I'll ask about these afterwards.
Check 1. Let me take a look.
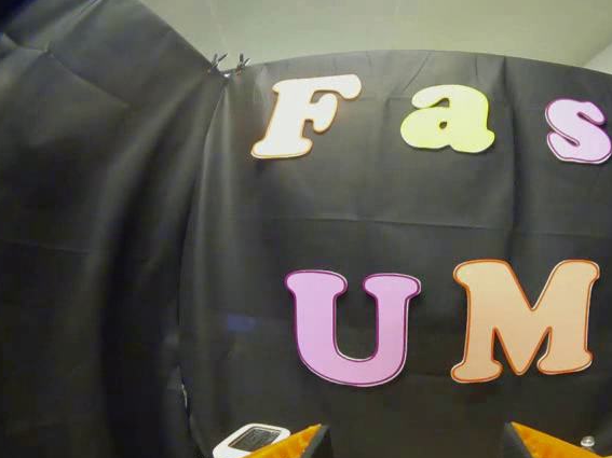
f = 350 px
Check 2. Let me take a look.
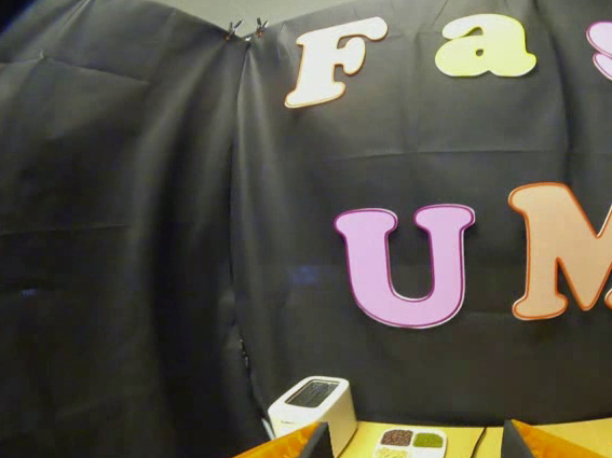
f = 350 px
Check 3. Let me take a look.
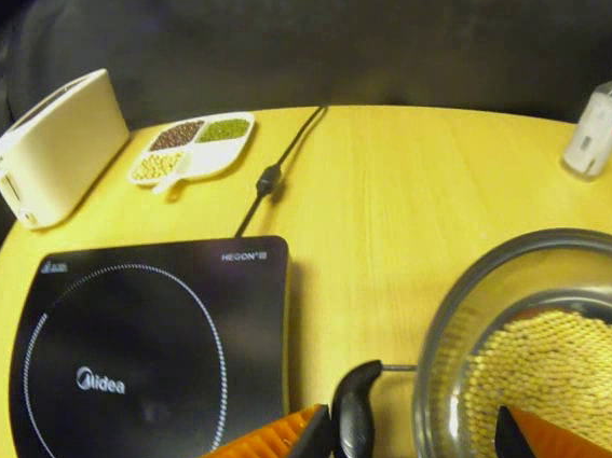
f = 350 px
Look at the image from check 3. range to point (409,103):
18.8 inches
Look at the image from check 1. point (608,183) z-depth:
23.7 inches
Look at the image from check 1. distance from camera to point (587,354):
20.9 inches
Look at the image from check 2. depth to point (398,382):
27.9 inches
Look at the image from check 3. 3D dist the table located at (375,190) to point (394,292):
5.4 inches
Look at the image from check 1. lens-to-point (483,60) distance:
32.0 inches
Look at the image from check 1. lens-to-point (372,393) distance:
26.9 inches
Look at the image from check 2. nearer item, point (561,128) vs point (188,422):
point (561,128)
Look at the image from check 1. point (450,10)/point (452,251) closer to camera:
point (452,251)
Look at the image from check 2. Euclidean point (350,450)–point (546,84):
40.1 inches
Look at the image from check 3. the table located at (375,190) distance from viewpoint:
13.7 inches
